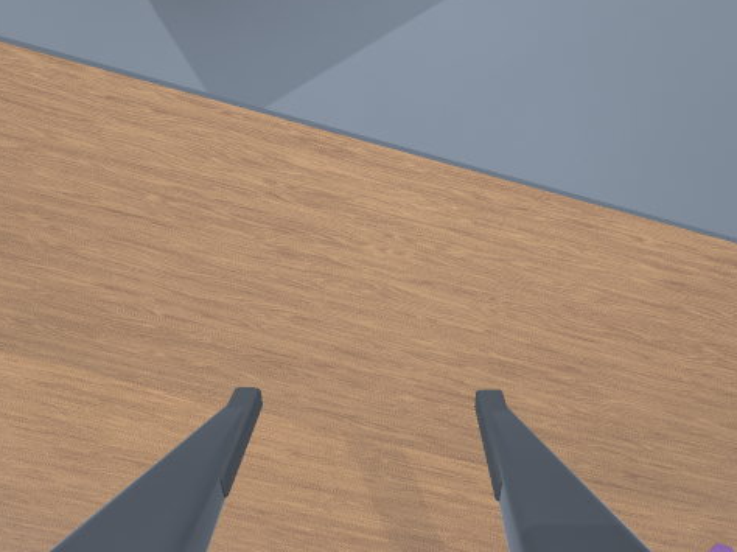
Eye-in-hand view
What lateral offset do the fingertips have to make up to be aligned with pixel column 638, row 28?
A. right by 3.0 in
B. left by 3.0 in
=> A.
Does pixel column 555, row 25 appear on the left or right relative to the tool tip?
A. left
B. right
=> B.
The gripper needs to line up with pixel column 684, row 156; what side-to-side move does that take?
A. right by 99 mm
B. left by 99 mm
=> A.
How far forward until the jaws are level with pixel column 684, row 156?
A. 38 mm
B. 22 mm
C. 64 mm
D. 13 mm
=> A.
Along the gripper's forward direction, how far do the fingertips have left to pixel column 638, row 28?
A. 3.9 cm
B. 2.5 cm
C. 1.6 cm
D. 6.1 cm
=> A.
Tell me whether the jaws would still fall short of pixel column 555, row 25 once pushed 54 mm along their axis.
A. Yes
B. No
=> B.
